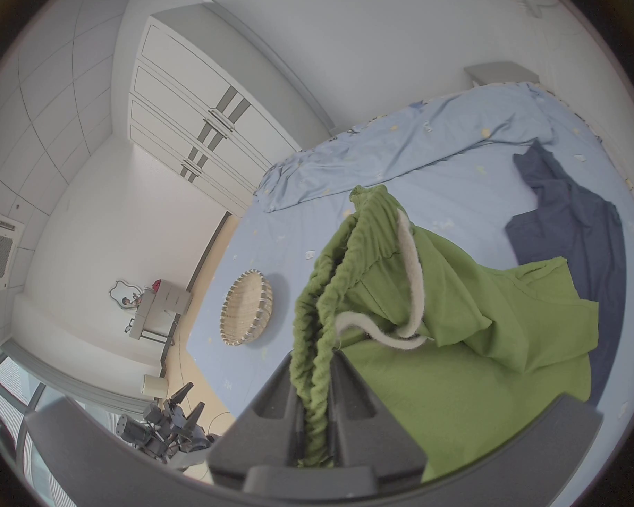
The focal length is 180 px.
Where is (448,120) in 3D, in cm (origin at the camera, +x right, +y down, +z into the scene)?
(43.0, -43.1, 42.2)

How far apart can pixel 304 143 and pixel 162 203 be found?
2.57 m

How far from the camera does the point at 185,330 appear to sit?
227.6cm

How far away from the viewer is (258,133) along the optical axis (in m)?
1.10

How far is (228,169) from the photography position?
151.2 centimetres

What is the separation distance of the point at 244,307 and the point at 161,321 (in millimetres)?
3052

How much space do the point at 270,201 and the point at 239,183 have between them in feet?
3.15

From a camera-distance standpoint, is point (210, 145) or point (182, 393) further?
point (210, 145)

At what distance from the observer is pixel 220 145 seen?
1.25m

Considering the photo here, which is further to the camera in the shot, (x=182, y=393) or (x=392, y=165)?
(x=392, y=165)

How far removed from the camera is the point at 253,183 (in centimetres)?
162.5

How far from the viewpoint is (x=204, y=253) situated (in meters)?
2.91

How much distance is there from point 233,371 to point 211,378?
0.19 m

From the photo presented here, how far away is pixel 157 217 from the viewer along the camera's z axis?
2.19m

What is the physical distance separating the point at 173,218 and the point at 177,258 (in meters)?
0.67

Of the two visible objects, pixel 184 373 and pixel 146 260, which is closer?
pixel 184 373

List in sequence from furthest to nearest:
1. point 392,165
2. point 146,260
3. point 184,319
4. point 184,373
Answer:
point 184,319
point 146,260
point 184,373
point 392,165

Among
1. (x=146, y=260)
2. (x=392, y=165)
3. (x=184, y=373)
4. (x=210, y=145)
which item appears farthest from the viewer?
(x=146, y=260)

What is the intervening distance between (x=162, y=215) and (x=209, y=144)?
73.04 inches

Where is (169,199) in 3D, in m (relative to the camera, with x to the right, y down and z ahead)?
(-2.371, -0.898, 2.304)

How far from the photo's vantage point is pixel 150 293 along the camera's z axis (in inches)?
80.84

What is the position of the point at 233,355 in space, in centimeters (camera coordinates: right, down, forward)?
(-31.4, 38.6, 58.0)

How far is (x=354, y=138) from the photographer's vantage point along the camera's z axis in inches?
29.56
